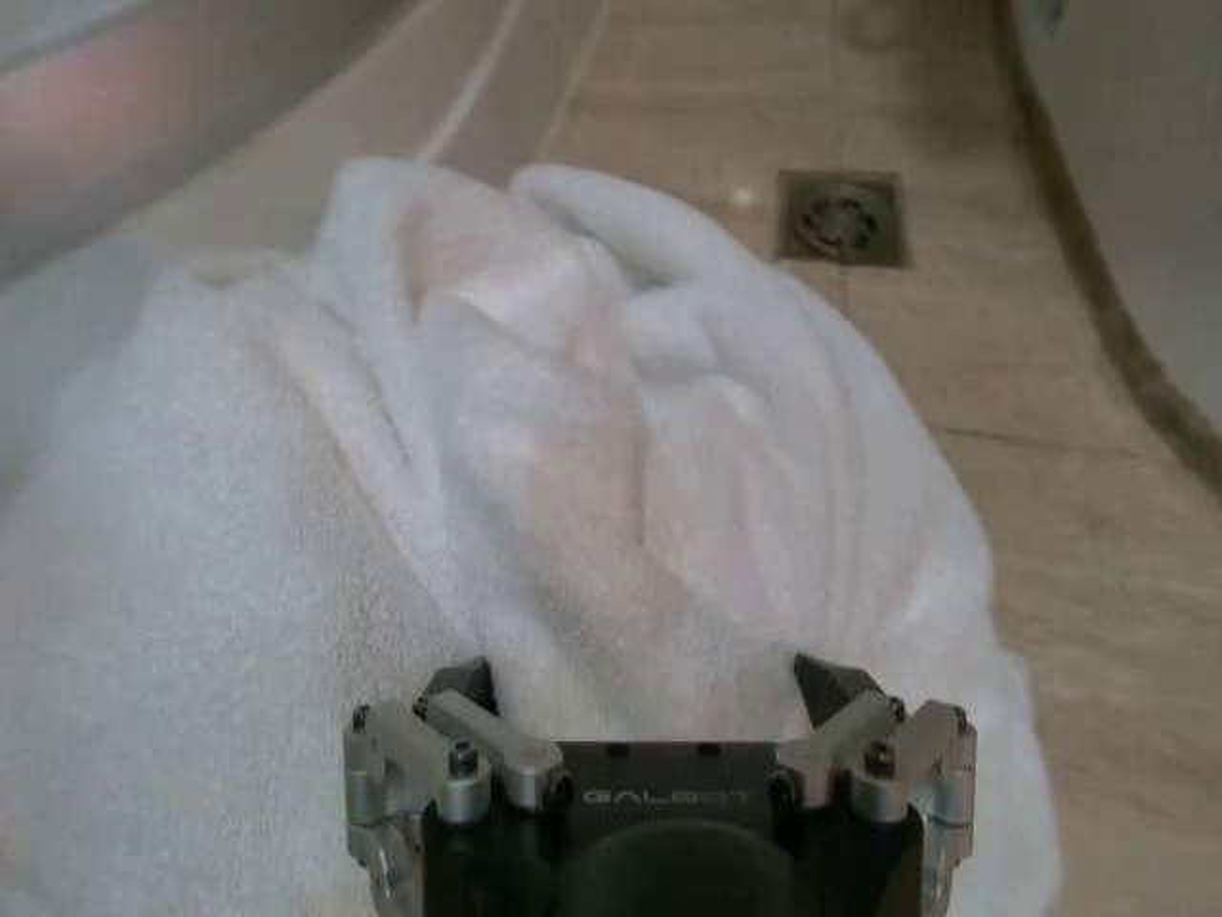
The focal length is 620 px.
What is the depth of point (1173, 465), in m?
0.368
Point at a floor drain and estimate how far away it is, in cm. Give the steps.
Position in the image: (837, 218)
Endpoints: (782, 216), (900, 220)
Span in the image = √((900 − 782)² + (220 − 216)²) = 118 px
Physical span ≈ 9.3 cm
Distance from the camera = focal length × physical span / span in the image = 620 × 9.3 / 118 = 48.9 cm
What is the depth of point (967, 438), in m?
0.399
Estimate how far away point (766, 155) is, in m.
0.541
